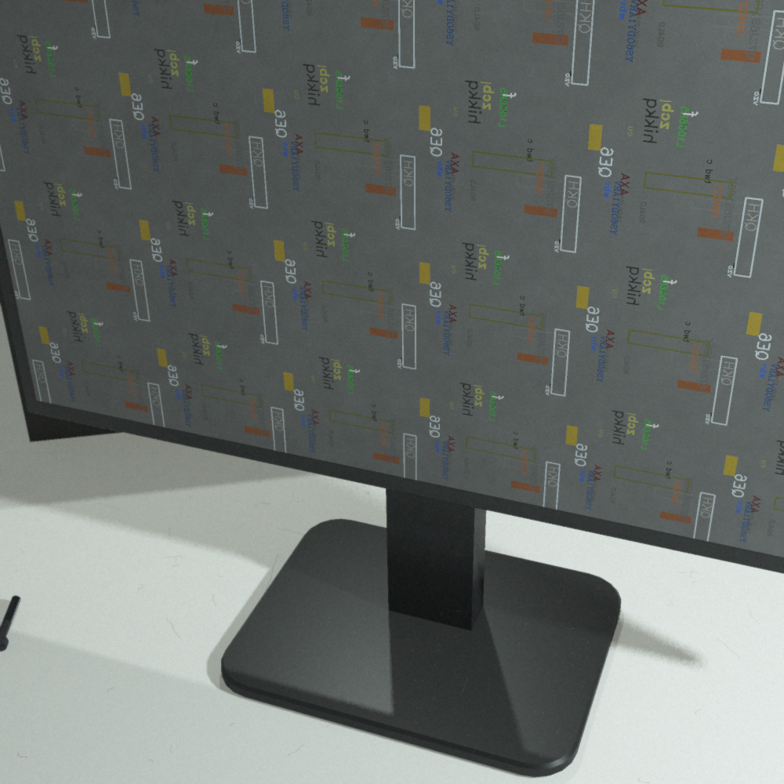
Judging by depth only, is the monitor at pixel (419, 310) nearer to the viewer than the bolt at pixel (8, 622)? Answer: yep
What's the depth to the point at (117, 357)? Round it. Answer: around 28 inches
From the camera, how far is the point at (663, 306)? Round it. Answer: around 23 inches
